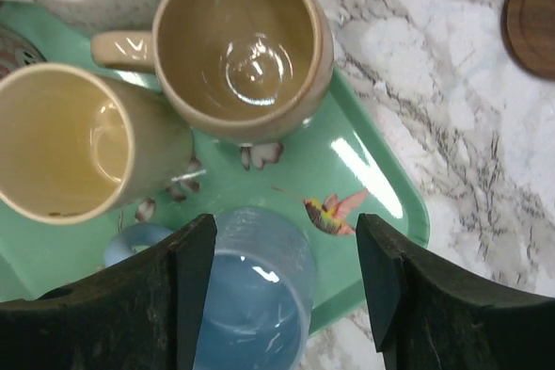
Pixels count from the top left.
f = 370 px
To line up with the tan cup at pixel <237, 48>, the gripper must shift left.
To line up with the blue cup at pixel <261, 279>, the gripper must shift left.
To line up with the tray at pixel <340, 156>, the gripper must shift right.
The tan cup at pixel <237, 48> sits 9.9 in from the camera.
